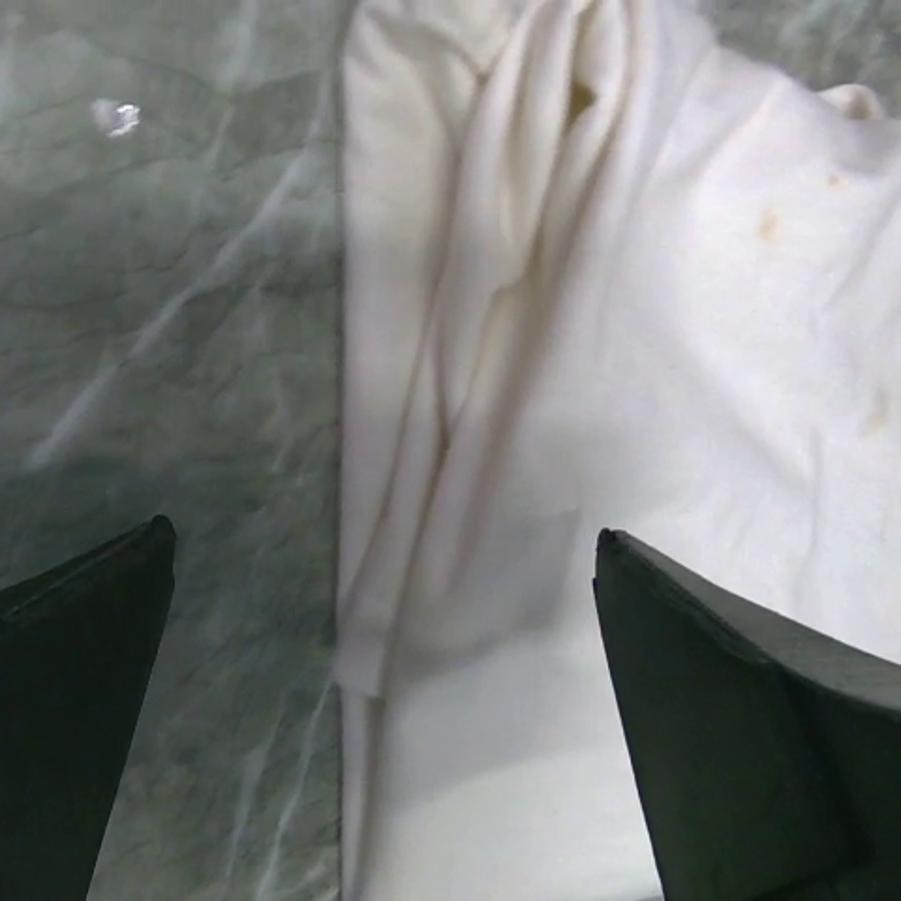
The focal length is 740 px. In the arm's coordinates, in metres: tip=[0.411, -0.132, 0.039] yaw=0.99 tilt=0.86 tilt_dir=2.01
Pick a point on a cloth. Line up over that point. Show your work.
Cloth: at (678, 299)
Where the gripper would land: (327, 513)
Offset right in the image ≈ 0.077 m
Offset up in the image ≈ 0.050 m
Image right, in the arm's axes = (cos(yaw), sin(yaw)) = (cos(0.99), sin(0.99)) = (0.549, 0.836)
Image up, in the arm's axes = (-sin(yaw), cos(yaw)) = (-0.836, 0.549)
Move = offset right · image right + offset up · image up = 0.077 · (0.549, 0.836) + 0.050 · (-0.836, 0.549) = (0.000, 0.092) m
Target = tip + move = (0.411, -0.132) + (0.000, 0.092) = (0.411, -0.040) m
Length of the move = √(0.000² + 0.092²) = 0.092 m
Lined up before the move (within 0.02 m)? 0.092 ≥ 0.02, so no
